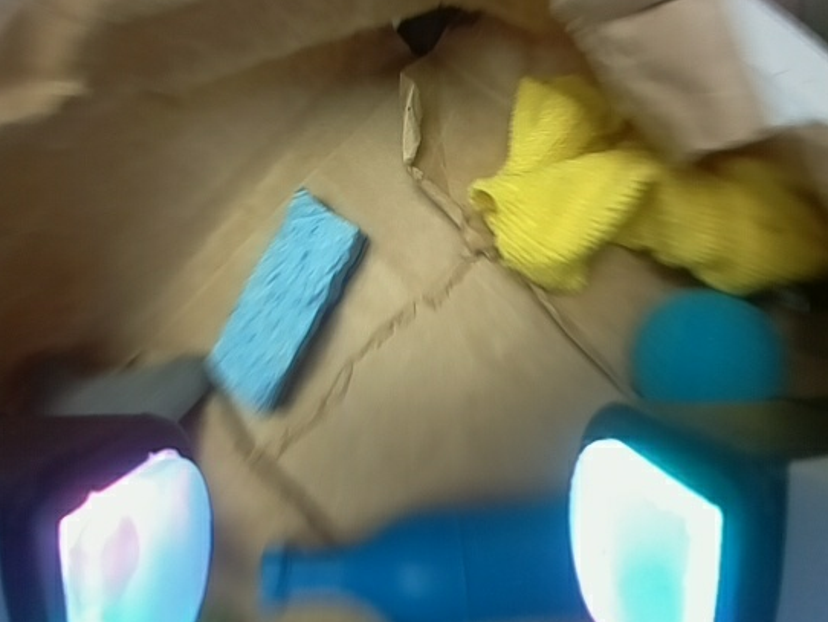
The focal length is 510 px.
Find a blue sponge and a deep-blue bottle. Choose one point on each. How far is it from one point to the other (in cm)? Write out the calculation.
Blue sponge: pixel (284, 300), depth ≈ 16.3 cm
Deep-blue bottle: pixel (428, 572), depth ≈ 13.2 cm
Gap across the image ≈ 8.4 cm
Depth gap = 16.3 − 13.2 = 3.1 cm
Distance = √(gap across the image² + depth gap²) = √(8.4² + 3.1²) = 9.0 cm
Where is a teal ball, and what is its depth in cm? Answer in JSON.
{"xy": [708, 347], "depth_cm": 13.3}
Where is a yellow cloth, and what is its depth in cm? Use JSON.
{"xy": [628, 204], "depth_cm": 13.7}
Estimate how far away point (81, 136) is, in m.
0.140
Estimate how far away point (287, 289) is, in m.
0.163
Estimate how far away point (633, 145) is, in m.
0.147
